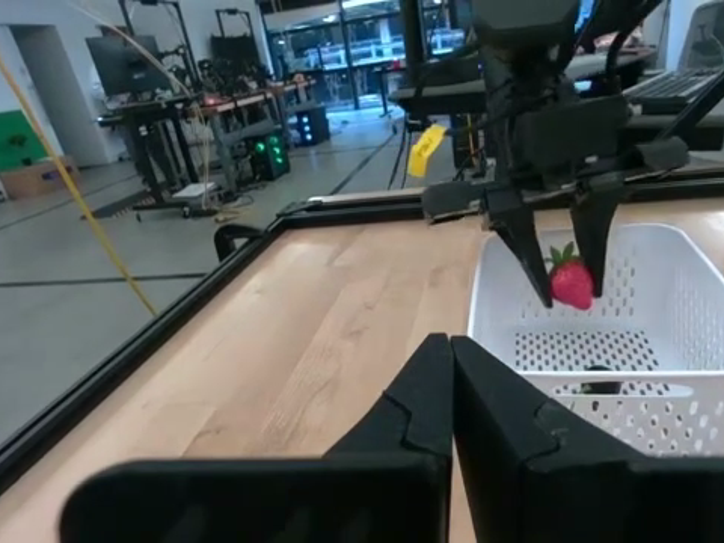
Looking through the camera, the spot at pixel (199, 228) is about 3.62 meters away.
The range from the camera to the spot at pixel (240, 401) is 0.39 meters.
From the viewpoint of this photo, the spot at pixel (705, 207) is 0.57 meters away.
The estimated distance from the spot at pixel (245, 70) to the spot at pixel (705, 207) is 4.11 meters.
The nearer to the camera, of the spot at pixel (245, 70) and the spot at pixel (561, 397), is the spot at pixel (561, 397).
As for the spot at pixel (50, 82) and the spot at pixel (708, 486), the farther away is the spot at pixel (50, 82).
